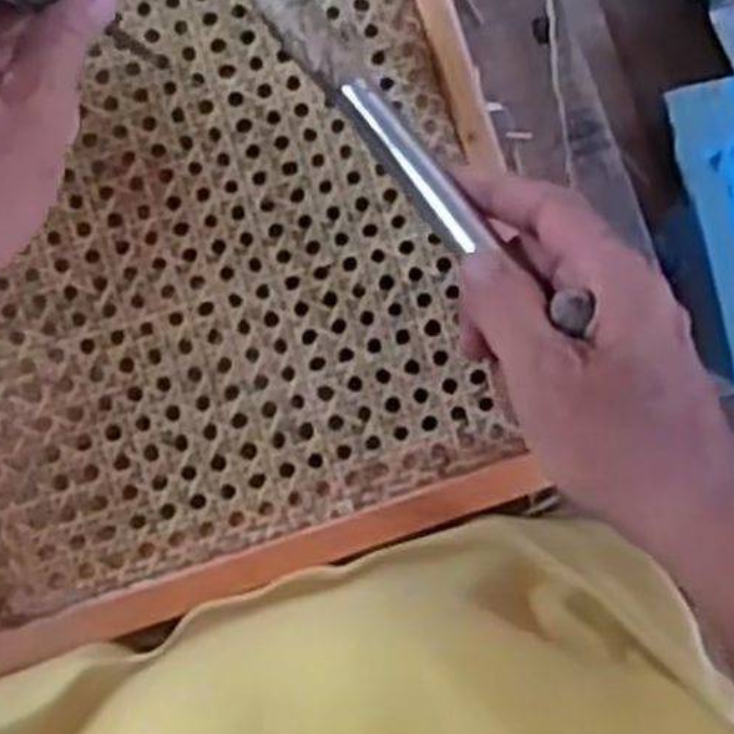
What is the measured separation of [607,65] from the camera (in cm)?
63.6

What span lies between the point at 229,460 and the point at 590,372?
21.8 cm

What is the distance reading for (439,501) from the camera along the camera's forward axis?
1.849 feet

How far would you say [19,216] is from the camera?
15.49 inches

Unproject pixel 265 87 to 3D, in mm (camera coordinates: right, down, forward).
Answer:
(-49, -134, 545)

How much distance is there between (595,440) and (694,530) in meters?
0.044

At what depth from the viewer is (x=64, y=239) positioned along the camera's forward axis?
0.536m

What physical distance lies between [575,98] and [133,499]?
0.952ft

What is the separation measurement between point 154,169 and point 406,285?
132 mm

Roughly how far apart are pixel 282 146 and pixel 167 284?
0.279ft

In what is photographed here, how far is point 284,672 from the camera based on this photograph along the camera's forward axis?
0.359 meters

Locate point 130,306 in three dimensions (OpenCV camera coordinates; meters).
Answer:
(-0.110, -0.029, 0.541)

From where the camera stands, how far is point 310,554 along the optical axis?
21.90 inches

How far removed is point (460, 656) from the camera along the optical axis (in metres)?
0.364

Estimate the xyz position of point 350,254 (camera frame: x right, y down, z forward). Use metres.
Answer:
(-0.008, -0.054, 0.555)

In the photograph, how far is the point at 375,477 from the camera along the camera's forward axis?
0.558 metres

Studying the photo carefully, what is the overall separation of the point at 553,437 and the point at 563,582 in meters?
0.088

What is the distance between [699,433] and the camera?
0.387 metres
